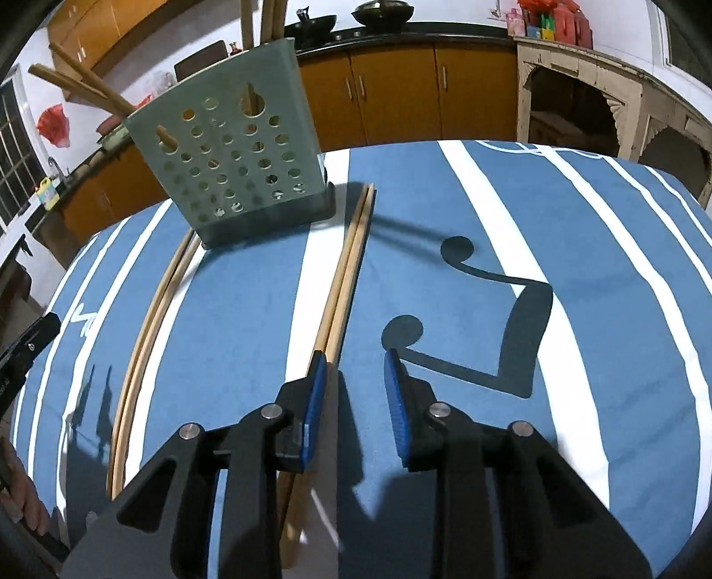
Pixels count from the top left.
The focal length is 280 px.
(1) How far away does pixel (398, 63) sit from the point where this was shot (millimeters)? No need to be exact. Reply in plain English.
Solution: From where the picture was taken, pixel (398, 63) is about 906mm away.
(2) Would you say pixel (391, 184) is behind pixel (381, 367), depth-wise, from the camera's view?
Solution: Yes.
(3) What's the 3D distance pixel (511, 370) to pixel (341, 65) (millimeters)? No need to be exact. Reply in plain English.
Solution: distance from pixel (511, 370) to pixel (341, 65) is roughly 1315mm
(4) Estimate the distance between the camera and pixel (341, 65). [millimeters] No need to be exact. Reply in plain English.
Solution: In camera coordinates, pixel (341, 65) has a depth of 922mm.
(5) distance from pixel (398, 63) to pixel (547, 148) (millimeters)? No need to be exact. Reply in plain English.
Solution: The 3D distance between pixel (398, 63) and pixel (547, 148) comes to 1045mm.
(6) Need to know the nearer one: pixel (511, 370) or pixel (507, 109). Reply in plain English.
Solution: Of pixel (511, 370) and pixel (507, 109), the shallower in depth is pixel (511, 370).
(7) depth from camera for pixel (547, 148)
[millimeters] No need to be exact. Reply in plain English.
Solution: The z-distance from the camera to pixel (547, 148) is 256mm.
